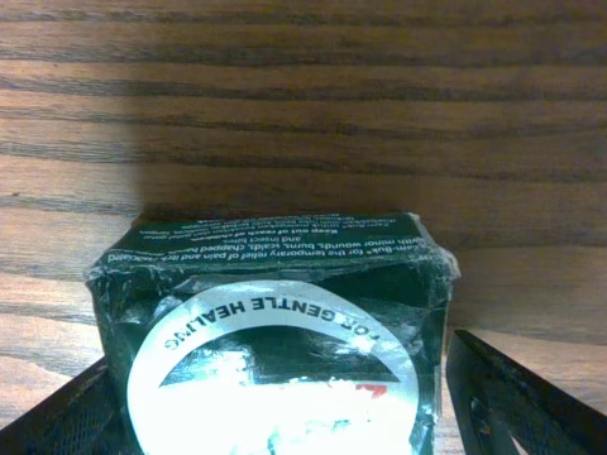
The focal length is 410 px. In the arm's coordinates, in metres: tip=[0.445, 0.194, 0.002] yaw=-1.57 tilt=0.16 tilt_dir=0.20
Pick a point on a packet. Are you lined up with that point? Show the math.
Packet: at (271, 316)
Spot straight below the gripper: (282, 376)
Gap right in the image ≈ -0.001 m
Gap up in the image ≈ 0.027 m
Image right, in the arm's axes = (cos(yaw), sin(yaw)) = (cos(-1.57), sin(-1.57)) = (0.001, -1.000)
Image up, in the arm's axes = (-sin(yaw), cos(yaw)) = (1.000, 0.001)
Move = gap right × image right + gap up × image up = -0.001 × (0.001, -1.000) + 0.027 × (1.000, 0.001) = (0.027, 0.001) m
New position = tip + move = (0.445, 0.194) + (0.027, 0.001) = (0.472, 0.195) m
Distance to move = √(0.027² + 0.001²) = 0.027 m
Lined up (within 0.02 m)? 0.027 ≥ 0.02, so no
